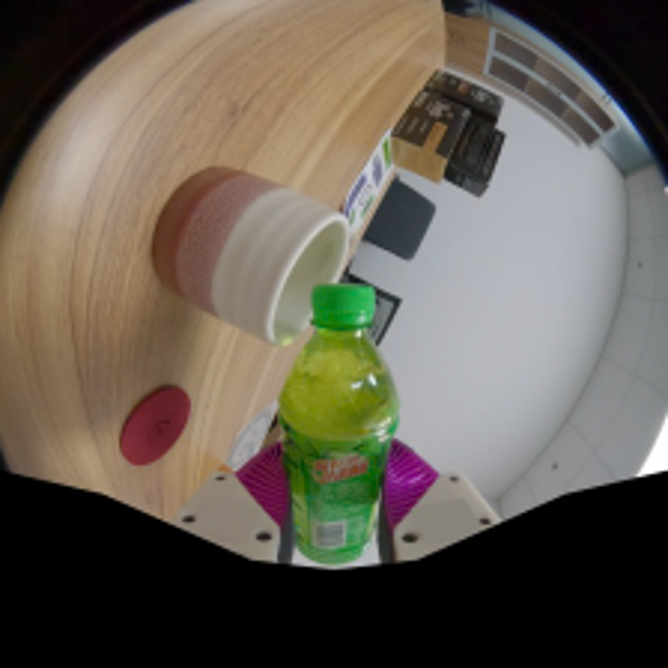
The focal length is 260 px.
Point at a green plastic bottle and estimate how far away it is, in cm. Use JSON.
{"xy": [338, 418], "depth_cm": 9.1}
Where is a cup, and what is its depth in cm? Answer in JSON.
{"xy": [251, 249], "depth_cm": 9.1}
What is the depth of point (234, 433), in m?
0.377
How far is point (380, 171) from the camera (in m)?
0.363
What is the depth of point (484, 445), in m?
1.558
